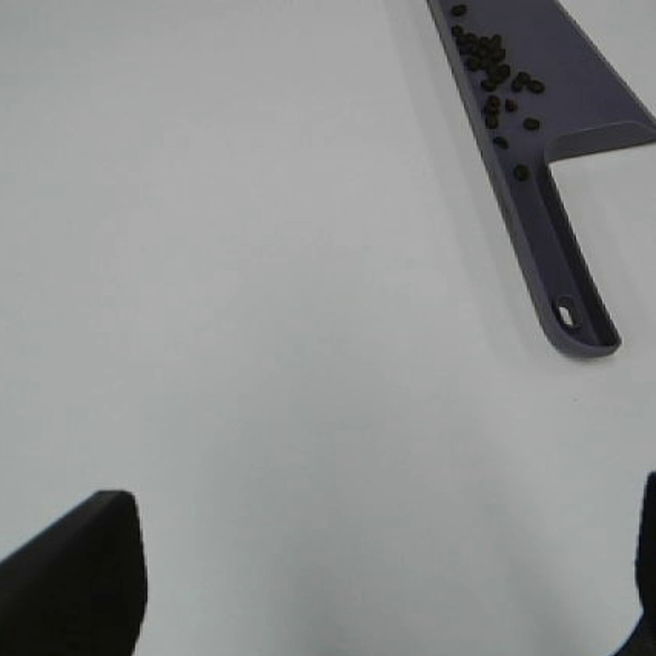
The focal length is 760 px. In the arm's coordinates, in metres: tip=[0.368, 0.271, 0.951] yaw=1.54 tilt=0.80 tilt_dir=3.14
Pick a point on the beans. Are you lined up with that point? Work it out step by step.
Beans: at (500, 71)
Going straight down, the gripper lands at: (386, 635)
Offset right in the image ≈ 0.071 m
Offset up in the image ≈ 0.326 m
Image right, in the arm's axes = (cos(yaw), sin(yaw)) = (cos(1.54), sin(1.54)) = (0.031, 1.000)
Image up, in the arm's axes = (-sin(yaw), cos(yaw)) = (-1.000, 0.031)
Move = offset right × image right + offset up × image up = 0.071 × (0.031, 1.000) + 0.326 × (-1.000, 0.031) = (-0.324, 0.081) m
New position = tip + move = (0.368, 0.271) + (-0.324, 0.081) = (0.044, 0.352) m
Distance to move = √((-0.324)² + 0.081²) = 0.334 m
Lined up (within 0.02 m)? 0.334 ≥ 0.02, so no
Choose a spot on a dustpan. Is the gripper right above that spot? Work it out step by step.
Dustpan: at (578, 108)
Going straight down, the gripper lands at: (386, 635)
Offset right in the image ≈ 0.116 m
Offset up in the image ≈ 0.298 m
Image right, in the arm's axes = (cos(yaw), sin(yaw)) = (cos(1.54), sin(1.54)) = (0.031, 1.000)
Image up, in the arm's axes = (-sin(yaw), cos(yaw)) = (-1.000, 0.031)
Move = offset right × image right + offset up × image up = 0.116 × (0.031, 1.000) + 0.298 × (-1.000, 0.031) = (-0.294, 0.125) m
New position = tip + move = (0.368, 0.271) + (-0.294, 0.125) = (0.074, 0.396) m
Distance to move = √((-0.294)² + 0.125²) = 0.319 m
Lined up (within 0.02 m)? 0.319 ≥ 0.02, so no
